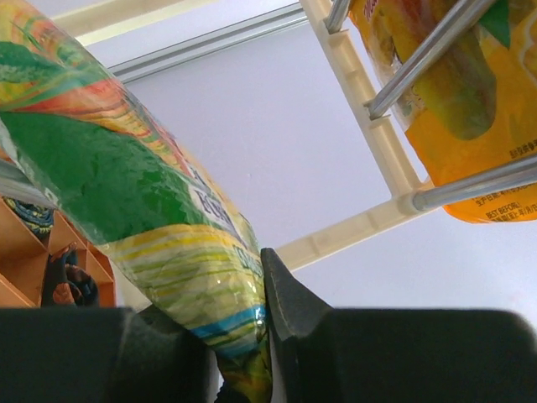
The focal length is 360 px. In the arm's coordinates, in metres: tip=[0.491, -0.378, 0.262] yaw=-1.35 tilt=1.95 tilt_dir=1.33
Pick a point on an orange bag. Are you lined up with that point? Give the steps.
Orange bag: pixel (497, 92)
Where the gripper would land if it went straight down: (243, 250)
Offset right in the picture ≈ -0.013 m (measured in the arm's xy plane; from this camera angle, the point appears right of the landing spot)
Offset up in the picture ≈ -0.026 m (measured in the arm's xy plane; from this camera angle, the point appears above the landing spot)
Picture right, in the arm's axes = (cos(yaw), sin(yaw)) = (cos(-1.35), sin(-1.35)) = (0.219, -0.976)
Picture up, in the arm's axes = (-sin(yaw), cos(yaw)) = (0.976, 0.219)
Move = offset right × picture right + offset up × picture up = -0.013 × (0.219, -0.976) + (-0.026) × (0.976, 0.219) = (-0.028, 0.007) m
Goal = tip + move = (0.491, -0.378) + (-0.028, 0.007) = (0.463, -0.371) m
Length of the move = √((-0.028)² + 0.007²) = 0.029 m
Lined up (within 0.02 m)? 0.029 ≥ 0.02, so no
